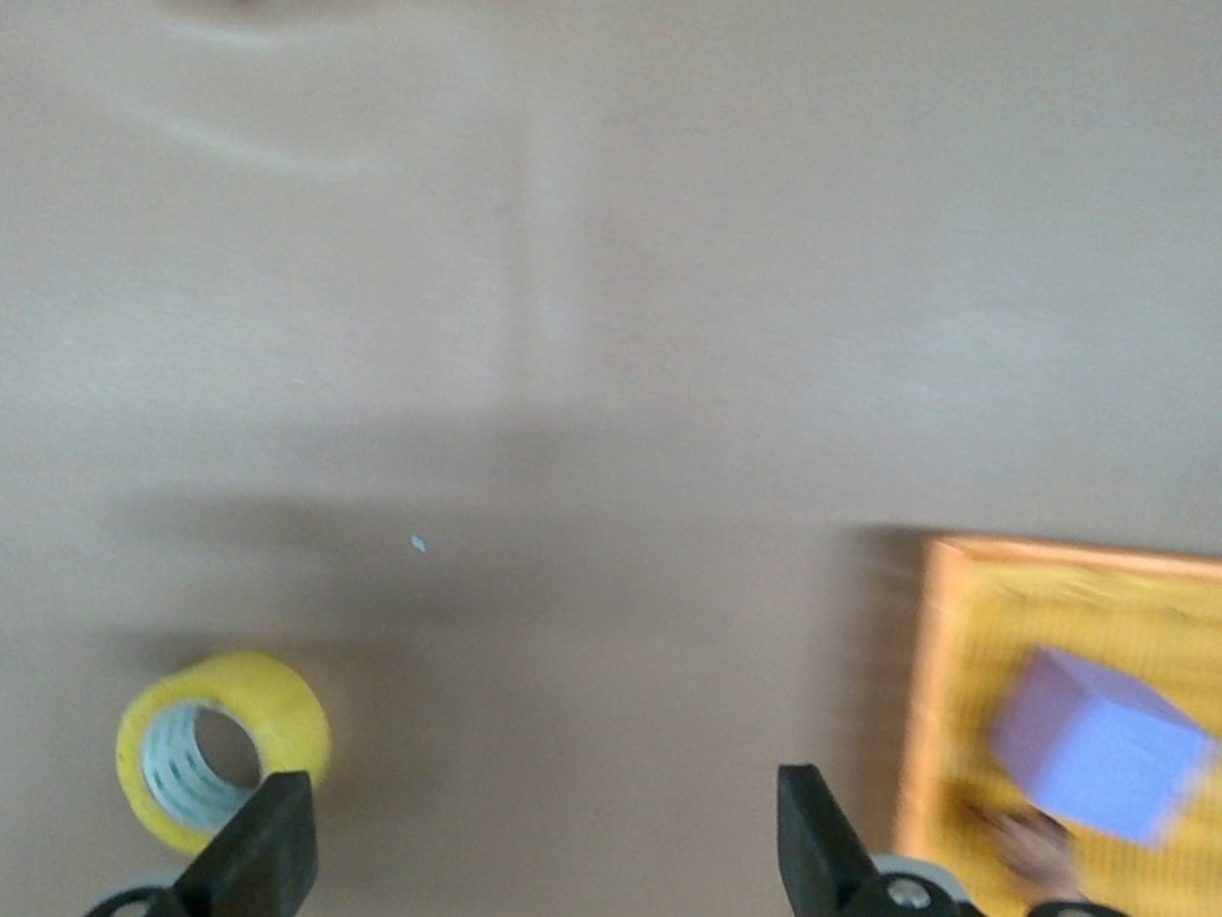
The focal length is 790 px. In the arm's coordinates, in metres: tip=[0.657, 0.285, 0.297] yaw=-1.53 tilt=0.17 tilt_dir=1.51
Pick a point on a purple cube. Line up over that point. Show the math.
Purple cube: pixel (1104, 744)
Going straight down, the gripper lands at: (663, 545)
Offset right in the image ≈ 0.210 m
Offset up in the image ≈ -0.079 m
Image right, in the arm's axes = (cos(yaw), sin(yaw)) = (cos(-1.53), sin(-1.53)) = (0.041, -0.999)
Image up, in the arm's axes = (-sin(yaw), cos(yaw)) = (0.999, 0.041)
Move = offset right × image right + offset up × image up = 0.210 × (0.041, -0.999) + (-0.079) × (0.999, 0.041) = (-0.070, -0.213) m
New position = tip + move = (0.657, 0.285) + (-0.070, -0.213) = (0.587, 0.072) m
Distance to move = √((-0.070)² + (-0.213)²) = 0.224 m
Lined up before moving (within 0.02 m)? 0.224 ≥ 0.02, so no
